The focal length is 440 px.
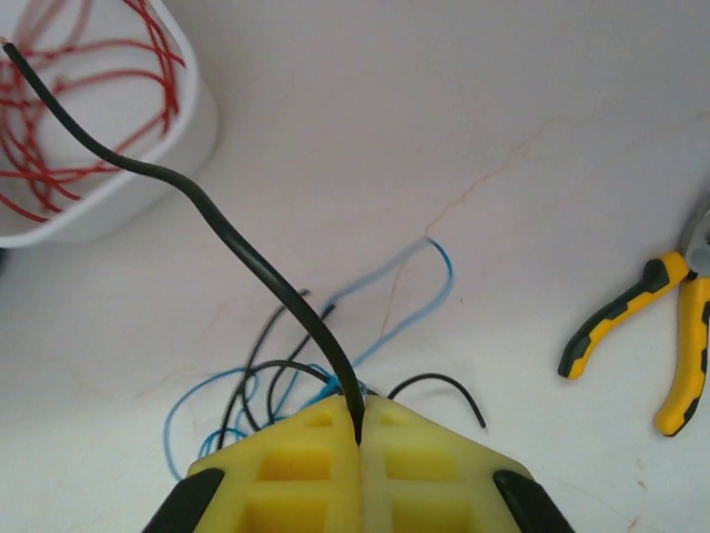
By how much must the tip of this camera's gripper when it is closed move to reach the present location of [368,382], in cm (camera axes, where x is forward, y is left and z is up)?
(17.7, -0.9, -3.8)

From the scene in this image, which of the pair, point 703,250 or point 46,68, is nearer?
point 703,250

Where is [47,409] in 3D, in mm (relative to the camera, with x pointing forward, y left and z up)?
(285, 202, -94)

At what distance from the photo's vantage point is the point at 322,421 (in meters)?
0.082

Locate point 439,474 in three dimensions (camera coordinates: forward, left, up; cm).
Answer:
(7.2, -1.5, -3.5)

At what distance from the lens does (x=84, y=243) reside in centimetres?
29.3

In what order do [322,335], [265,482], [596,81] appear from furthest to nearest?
[596,81] → [322,335] → [265,482]

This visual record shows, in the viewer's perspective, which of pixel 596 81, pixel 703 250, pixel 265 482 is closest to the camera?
pixel 265 482

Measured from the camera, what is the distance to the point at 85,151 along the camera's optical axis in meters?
0.295

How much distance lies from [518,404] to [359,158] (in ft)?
0.598

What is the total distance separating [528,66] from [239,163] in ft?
0.653

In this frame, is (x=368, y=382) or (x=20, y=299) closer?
(x=368, y=382)

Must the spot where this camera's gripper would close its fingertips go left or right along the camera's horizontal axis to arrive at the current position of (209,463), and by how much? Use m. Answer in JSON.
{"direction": "left", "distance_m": 0.023}

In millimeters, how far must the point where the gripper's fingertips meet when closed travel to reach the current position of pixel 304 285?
189

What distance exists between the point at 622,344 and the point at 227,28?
32.8cm

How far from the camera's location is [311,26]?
29.3 cm

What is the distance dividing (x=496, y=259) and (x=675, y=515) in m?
0.179

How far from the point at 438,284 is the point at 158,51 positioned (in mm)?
241

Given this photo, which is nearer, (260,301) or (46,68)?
(260,301)

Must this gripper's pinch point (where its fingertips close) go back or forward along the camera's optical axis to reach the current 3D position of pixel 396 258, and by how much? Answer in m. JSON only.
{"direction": "forward", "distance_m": 0.182}

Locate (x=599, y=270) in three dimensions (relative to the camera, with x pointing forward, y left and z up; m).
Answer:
(0.266, -0.151, -0.002)

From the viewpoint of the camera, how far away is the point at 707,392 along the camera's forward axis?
25.4 cm

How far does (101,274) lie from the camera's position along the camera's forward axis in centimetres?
29.0

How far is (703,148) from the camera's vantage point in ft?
0.875

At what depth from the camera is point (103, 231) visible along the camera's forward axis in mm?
275

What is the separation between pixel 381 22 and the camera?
0.951ft

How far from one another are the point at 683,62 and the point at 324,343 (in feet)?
1.040
